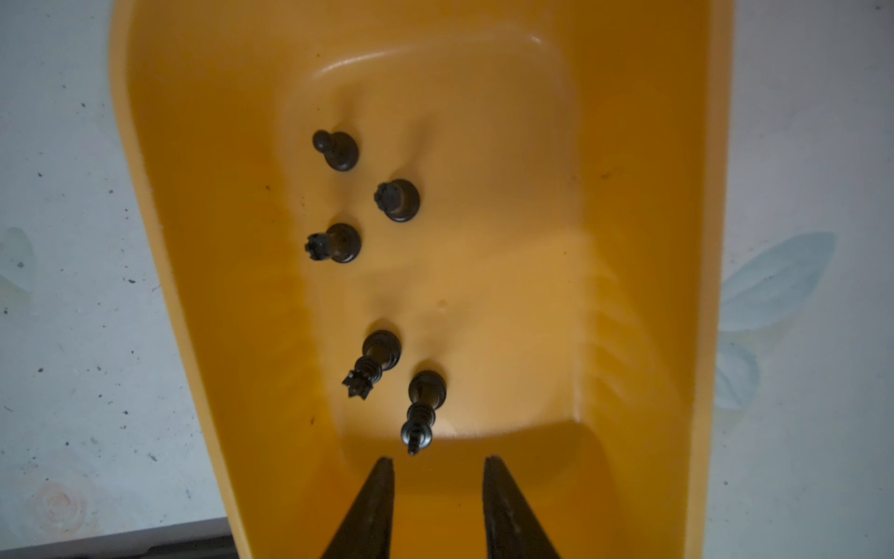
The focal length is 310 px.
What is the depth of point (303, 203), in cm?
15.1
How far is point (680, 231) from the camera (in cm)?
9.1
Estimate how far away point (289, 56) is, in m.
0.126
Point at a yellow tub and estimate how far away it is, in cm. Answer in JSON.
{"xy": [202, 290], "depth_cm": 10.7}
